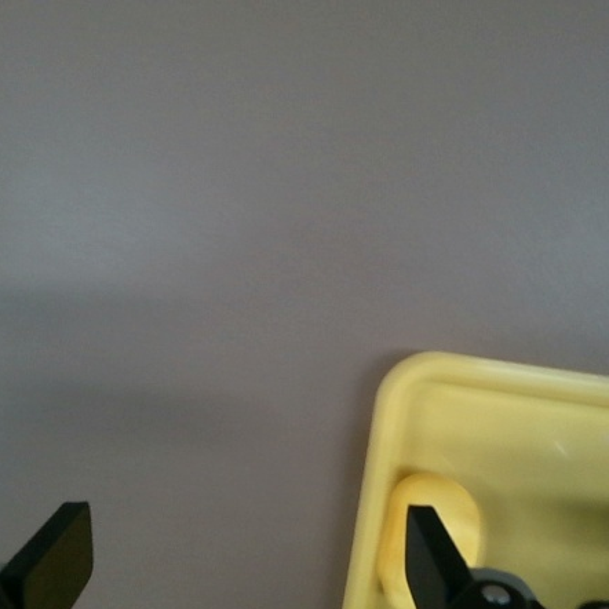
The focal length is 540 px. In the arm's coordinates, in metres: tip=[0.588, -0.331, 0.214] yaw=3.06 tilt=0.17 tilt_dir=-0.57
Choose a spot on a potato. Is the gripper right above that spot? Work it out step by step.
Potato: pixel (458, 511)
Where the gripper would land: (311, 428)
Gap right in the image ≈ 0.089 m
Gap up in the image ≈ -0.045 m
Image right, in the arm's axes = (cos(yaw), sin(yaw)) = (cos(3.06), sin(3.06)) = (-0.997, 0.082)
Image up, in the arm's axes = (-sin(yaw), cos(yaw)) = (-0.082, -0.997)
Move = gap right · image right + gap up · image up = 0.089 · (-0.997, 0.082) + (-0.045) · (-0.082, -0.997) = (-0.085, 0.052) m
Target = tip + move = (0.588, -0.331) + (-0.085, 0.052) = (0.503, -0.279) m
Length of the move = √((-0.085)² + 0.052²) = 0.100 m
Lined up (within 0.02 m)? 0.100 ≥ 0.02, so no
